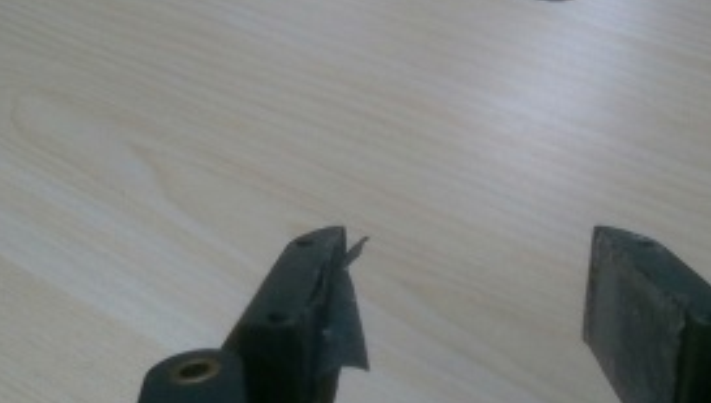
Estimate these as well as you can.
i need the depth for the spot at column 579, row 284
approx. 21.1 cm
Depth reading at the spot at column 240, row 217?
approx. 23.8 cm
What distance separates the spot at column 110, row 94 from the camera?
approx. 29.2 cm
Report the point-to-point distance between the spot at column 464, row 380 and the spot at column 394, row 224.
approx. 7.2 cm
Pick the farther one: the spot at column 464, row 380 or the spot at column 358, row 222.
the spot at column 358, row 222
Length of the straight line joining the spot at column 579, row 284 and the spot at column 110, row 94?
approx. 23.6 cm
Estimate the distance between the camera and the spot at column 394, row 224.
approx. 23.3 cm
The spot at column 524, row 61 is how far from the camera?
approx. 30.7 cm
